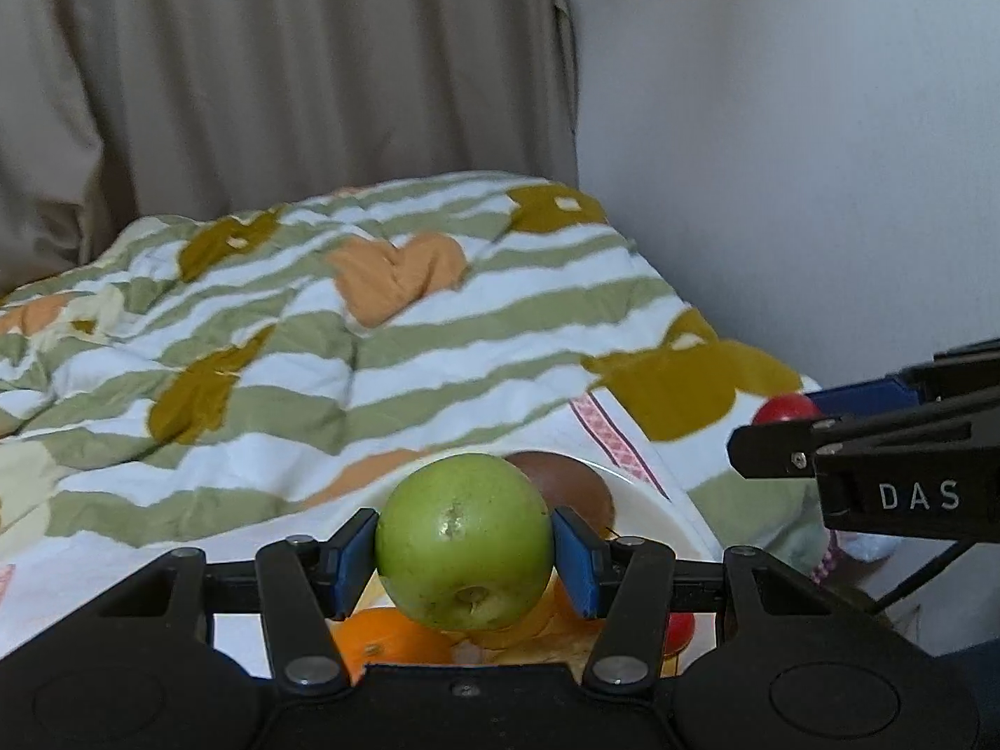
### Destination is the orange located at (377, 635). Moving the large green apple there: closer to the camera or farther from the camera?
farther

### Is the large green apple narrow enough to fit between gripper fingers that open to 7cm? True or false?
true

